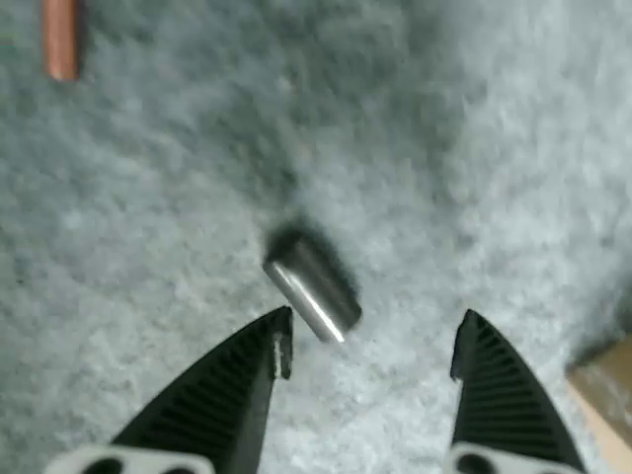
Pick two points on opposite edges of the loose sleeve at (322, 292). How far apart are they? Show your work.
Physical span ≈ 3.9 cm
Edge pixels: (276, 235), (352, 329)
Span in pixels = √((352 - 276)² + (329 - 235)²) = 121 px
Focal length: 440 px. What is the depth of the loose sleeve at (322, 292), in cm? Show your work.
Depth = focal length × physical span / span in pixels = 440 × 3.9 / 121 = 14.2 cm
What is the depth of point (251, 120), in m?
0.134
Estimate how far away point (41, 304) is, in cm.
14.4
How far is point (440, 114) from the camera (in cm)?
13.9
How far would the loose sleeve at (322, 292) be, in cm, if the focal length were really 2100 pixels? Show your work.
Depth = focal length × physical span / span in pixels = 2100 × 3.9 / 121 = 67.7 cm
